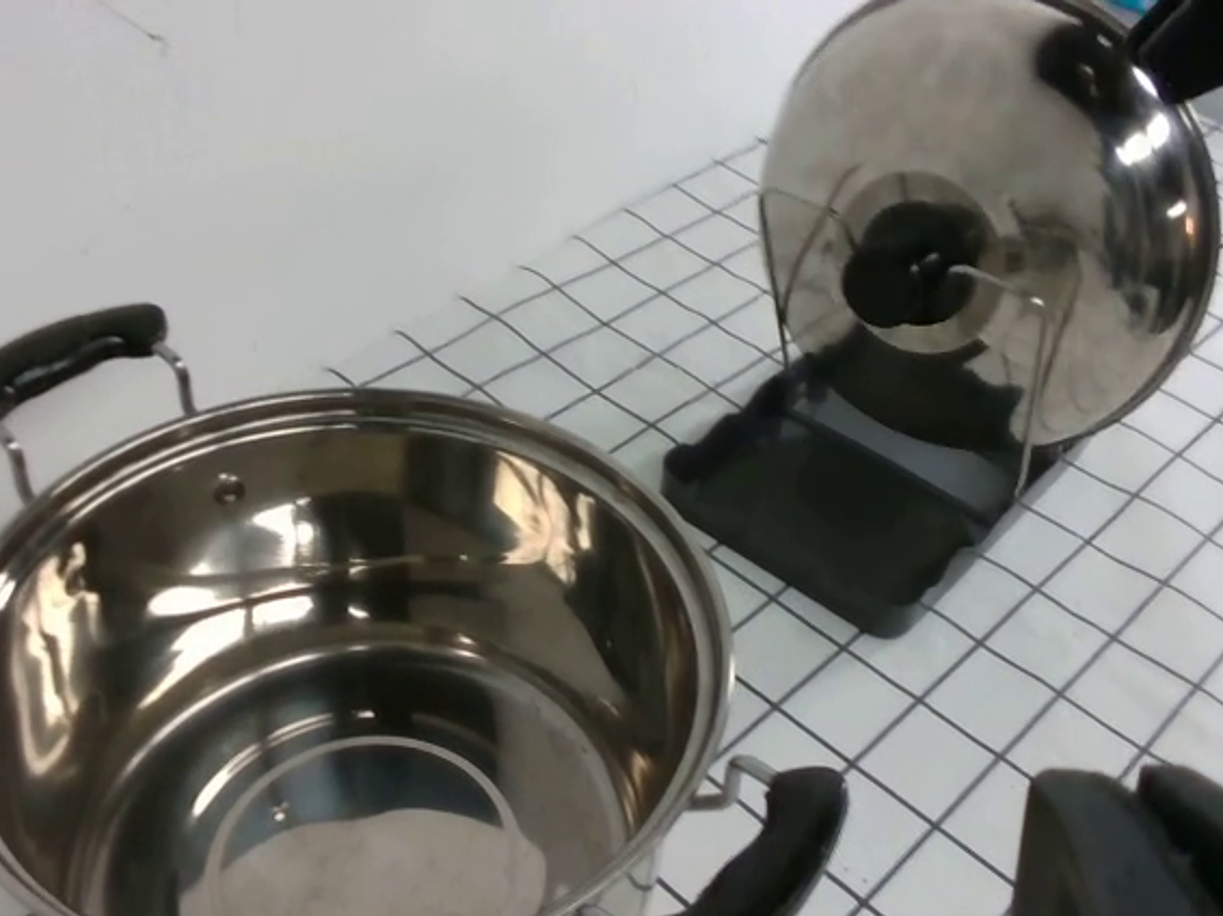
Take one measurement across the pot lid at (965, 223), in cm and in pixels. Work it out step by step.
True size ≈ 19.0 cm
Edges: (765, 223), (1217, 223)
Size in pixels = 1217 - 765 = 452 px
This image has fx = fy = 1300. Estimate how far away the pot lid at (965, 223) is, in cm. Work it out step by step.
Distance from the camera = focal length × true size / size in pixels = 1300 × 19.0 / 452 = 54.6 cm
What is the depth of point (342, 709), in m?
0.508
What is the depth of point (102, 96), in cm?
51.3
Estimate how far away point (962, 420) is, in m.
0.591
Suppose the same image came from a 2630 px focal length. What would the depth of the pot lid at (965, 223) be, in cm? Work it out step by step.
Distance from the camera = focal length × true size / size in pixels = 2630 × 19.0 / 452 = 110.6 cm
